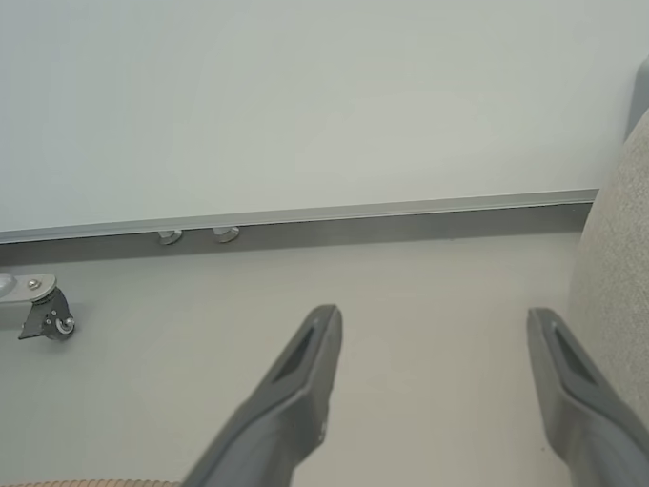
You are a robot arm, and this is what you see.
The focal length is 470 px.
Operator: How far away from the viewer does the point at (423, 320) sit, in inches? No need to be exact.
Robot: 21
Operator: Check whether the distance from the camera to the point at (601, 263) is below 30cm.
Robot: Yes.
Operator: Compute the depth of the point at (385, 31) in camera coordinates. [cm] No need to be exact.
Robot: 48
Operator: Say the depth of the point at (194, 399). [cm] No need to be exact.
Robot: 54
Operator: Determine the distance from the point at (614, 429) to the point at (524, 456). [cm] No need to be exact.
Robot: 38
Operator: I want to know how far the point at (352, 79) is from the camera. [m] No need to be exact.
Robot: 0.52
